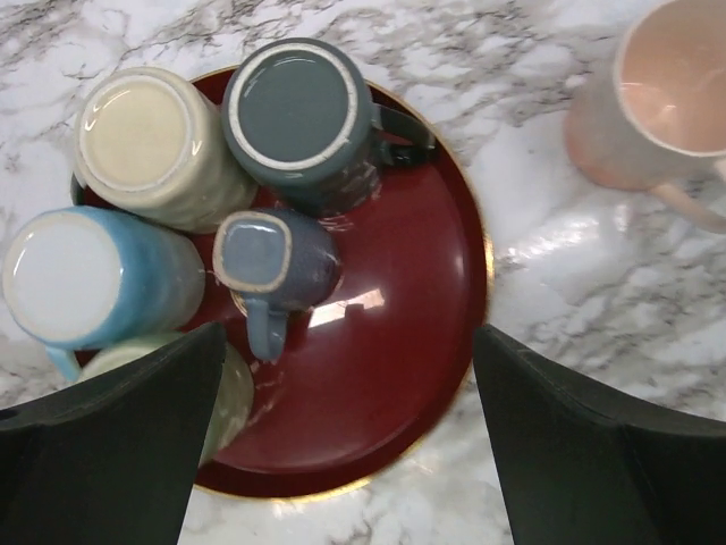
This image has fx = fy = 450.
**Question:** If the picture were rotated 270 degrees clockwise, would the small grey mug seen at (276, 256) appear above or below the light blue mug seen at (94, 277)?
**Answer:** above

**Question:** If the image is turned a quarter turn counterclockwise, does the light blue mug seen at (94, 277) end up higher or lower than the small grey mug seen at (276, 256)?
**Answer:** lower

